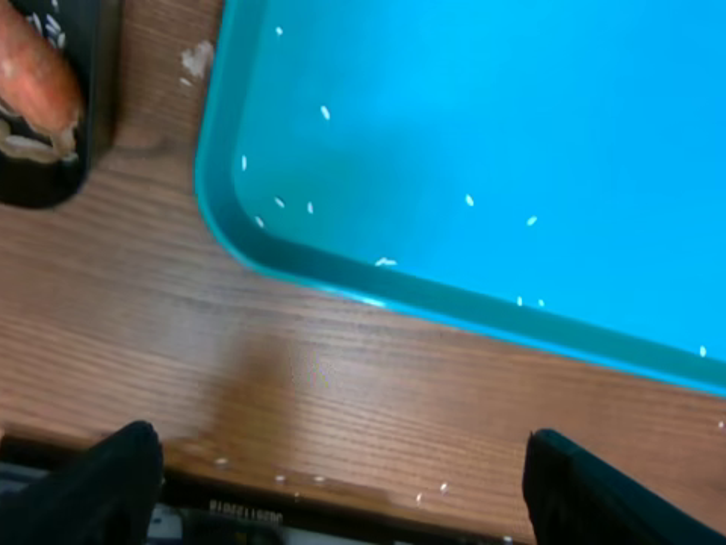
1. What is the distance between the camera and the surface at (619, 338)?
28.3 centimetres
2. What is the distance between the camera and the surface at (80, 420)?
28.3 centimetres
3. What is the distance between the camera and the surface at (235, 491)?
31.6 centimetres
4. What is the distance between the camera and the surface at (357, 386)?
28.8 centimetres
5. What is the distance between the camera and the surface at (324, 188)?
23.4 centimetres
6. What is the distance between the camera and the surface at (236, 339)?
26.9 centimetres
